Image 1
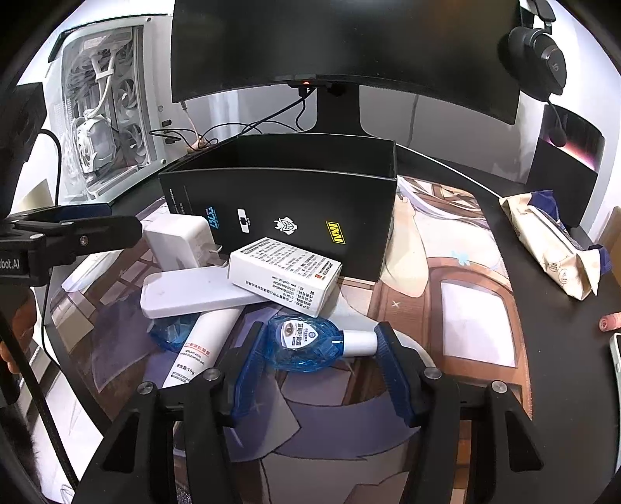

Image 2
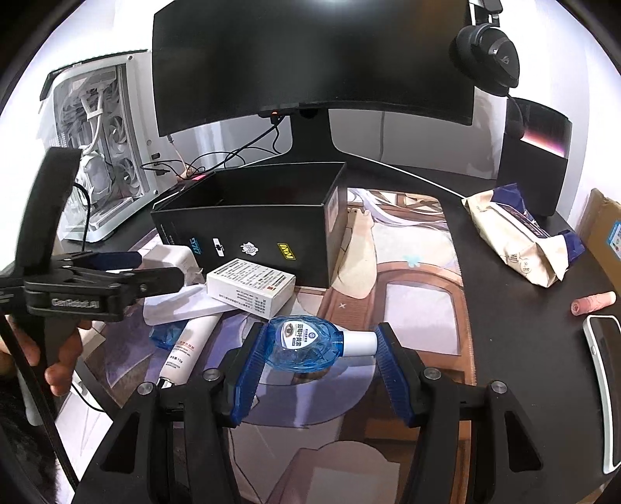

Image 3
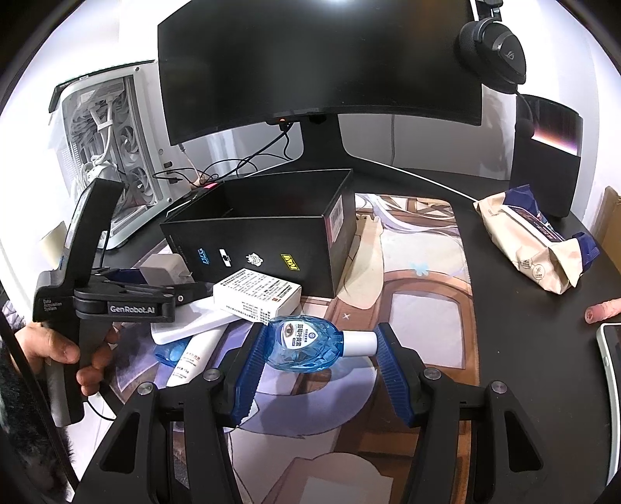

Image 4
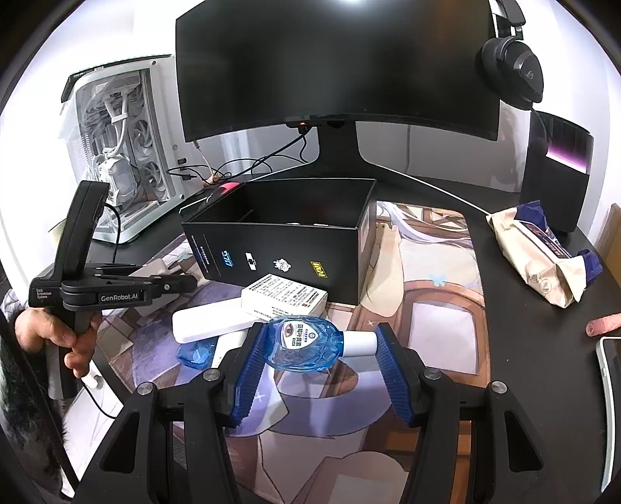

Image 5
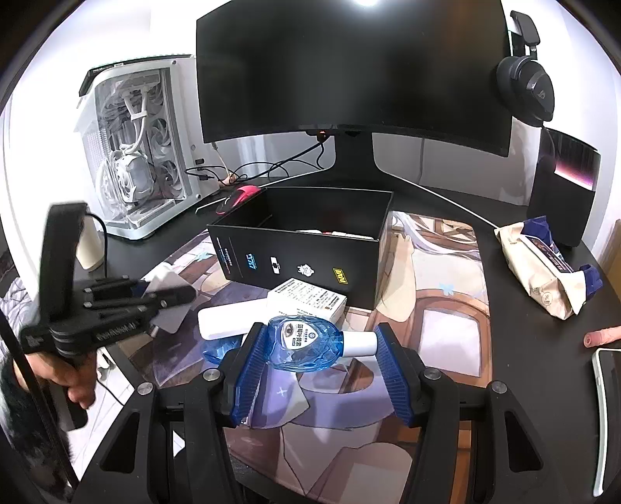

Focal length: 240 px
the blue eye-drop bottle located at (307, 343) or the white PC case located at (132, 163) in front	the blue eye-drop bottle
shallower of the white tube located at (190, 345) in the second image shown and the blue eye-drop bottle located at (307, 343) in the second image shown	the blue eye-drop bottle
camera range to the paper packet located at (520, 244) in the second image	7 in
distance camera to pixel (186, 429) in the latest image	2 in
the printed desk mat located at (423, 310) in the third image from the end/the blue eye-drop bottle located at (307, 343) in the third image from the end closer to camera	the blue eye-drop bottle
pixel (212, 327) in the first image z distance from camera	4 in
